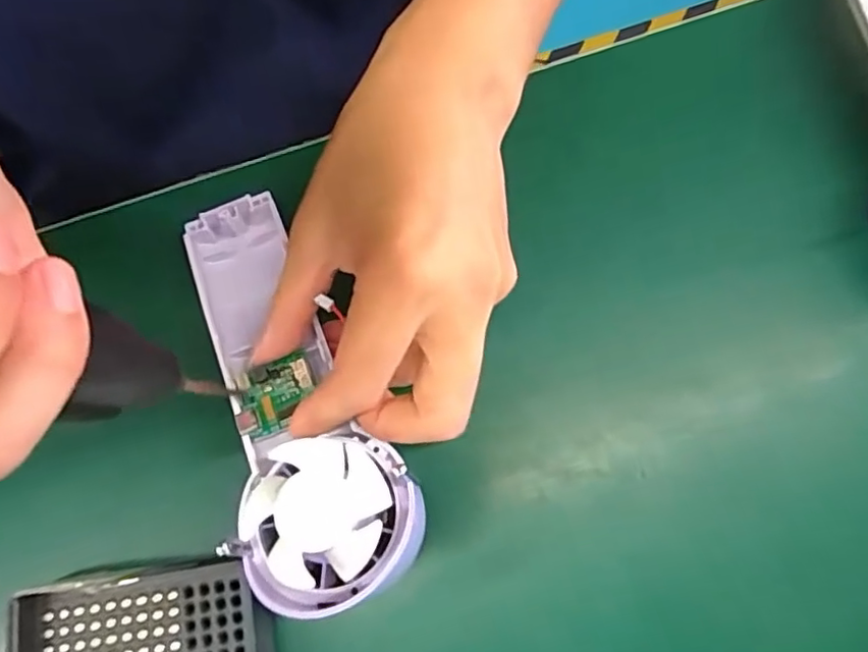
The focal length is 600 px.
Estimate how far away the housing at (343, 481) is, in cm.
23.8
